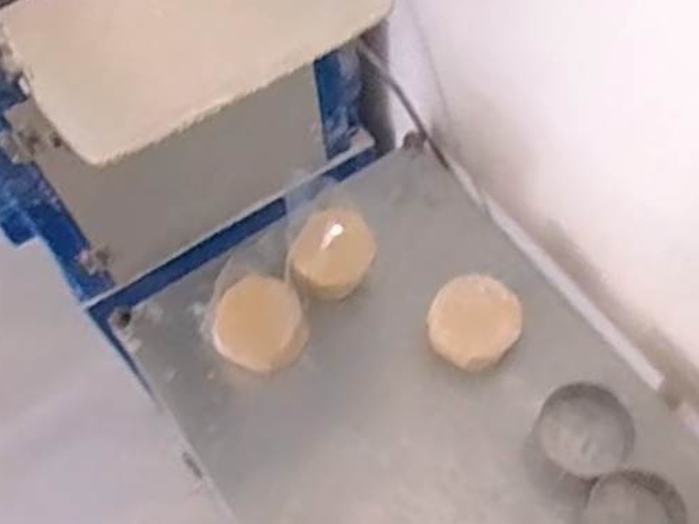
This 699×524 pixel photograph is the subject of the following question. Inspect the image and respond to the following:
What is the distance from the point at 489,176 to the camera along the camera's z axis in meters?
0.894

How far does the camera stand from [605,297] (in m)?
0.805

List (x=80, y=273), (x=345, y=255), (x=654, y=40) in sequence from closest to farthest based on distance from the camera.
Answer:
(x=654, y=40) → (x=345, y=255) → (x=80, y=273)

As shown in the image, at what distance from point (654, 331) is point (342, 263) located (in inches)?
11.81

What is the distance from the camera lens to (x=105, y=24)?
0.691m

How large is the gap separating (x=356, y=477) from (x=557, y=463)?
0.183 meters

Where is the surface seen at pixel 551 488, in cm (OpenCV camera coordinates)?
(18.3, 20.5, 75.5)

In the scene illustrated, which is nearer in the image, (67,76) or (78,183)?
(67,76)

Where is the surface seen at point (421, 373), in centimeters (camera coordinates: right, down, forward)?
(7.0, 10.9, 81.0)

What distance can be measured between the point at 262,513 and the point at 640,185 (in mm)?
439

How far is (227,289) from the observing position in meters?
0.785

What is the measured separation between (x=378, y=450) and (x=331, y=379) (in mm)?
82

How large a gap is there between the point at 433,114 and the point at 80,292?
442 mm

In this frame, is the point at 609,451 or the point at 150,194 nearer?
the point at 609,451

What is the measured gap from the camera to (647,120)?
651 mm

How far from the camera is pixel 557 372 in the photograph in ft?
2.638

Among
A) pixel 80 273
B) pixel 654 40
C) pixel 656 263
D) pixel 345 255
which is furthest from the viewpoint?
pixel 80 273

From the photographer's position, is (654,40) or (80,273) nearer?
(654,40)

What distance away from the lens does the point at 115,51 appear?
64.0 centimetres

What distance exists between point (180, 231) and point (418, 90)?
1.021ft

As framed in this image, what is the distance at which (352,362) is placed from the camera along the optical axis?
81.8 cm

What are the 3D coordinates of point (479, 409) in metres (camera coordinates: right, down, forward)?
(0.123, 0.140, 0.791)

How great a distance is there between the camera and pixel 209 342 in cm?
79.6
